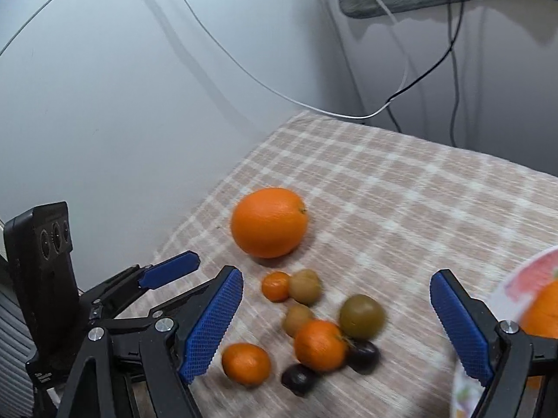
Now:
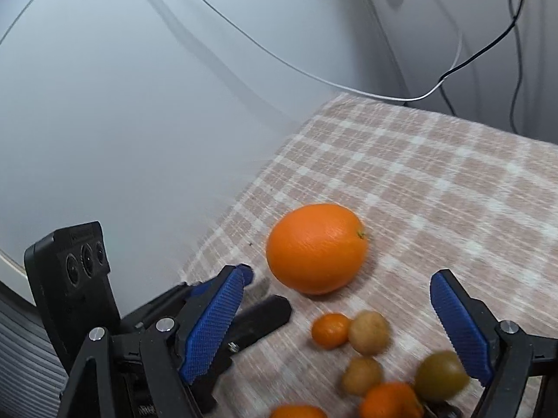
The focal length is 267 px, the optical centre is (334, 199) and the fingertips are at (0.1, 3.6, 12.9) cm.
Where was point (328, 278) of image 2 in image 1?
[276, 242]
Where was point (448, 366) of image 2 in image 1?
[365, 308]
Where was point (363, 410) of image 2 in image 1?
[297, 348]
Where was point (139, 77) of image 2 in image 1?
[140, 80]
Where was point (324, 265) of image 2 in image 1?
[273, 231]
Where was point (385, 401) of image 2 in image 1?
[317, 343]
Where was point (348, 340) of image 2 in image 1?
[288, 293]
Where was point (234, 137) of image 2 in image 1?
[211, 140]
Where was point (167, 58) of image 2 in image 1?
[164, 67]
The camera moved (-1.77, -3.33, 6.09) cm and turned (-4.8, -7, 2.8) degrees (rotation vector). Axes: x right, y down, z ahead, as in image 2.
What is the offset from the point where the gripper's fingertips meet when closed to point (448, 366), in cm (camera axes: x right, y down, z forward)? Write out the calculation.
In image 1: (365, 308)
Lens distortion: too large to triangulate
Depth by eye ≈ 11.4 cm
Right of the camera ≈ 6.2 cm
Down from the camera ≈ 9.0 cm
From the fingertips = (right, down, depth) − fingertips = (6.2, 9.0, 11.4) − (0.1, 3.6, 12.9) = (6.1, 5.4, -1.5) cm
Between the fingers? no
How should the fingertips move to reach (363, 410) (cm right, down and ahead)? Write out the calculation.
In image 1: (297, 348)
Lens distortion: too large to triangulate
Depth by eye ≈ 11.6 cm
Right of the camera ≈ 1.6 cm
Down from the camera ≈ 12.0 cm
From the fingertips = (right, down, depth) − fingertips = (1.6, 12.0, 11.6) − (0.1, 3.6, 12.9) = (1.5, 8.4, -1.3) cm
Between the fingers? no
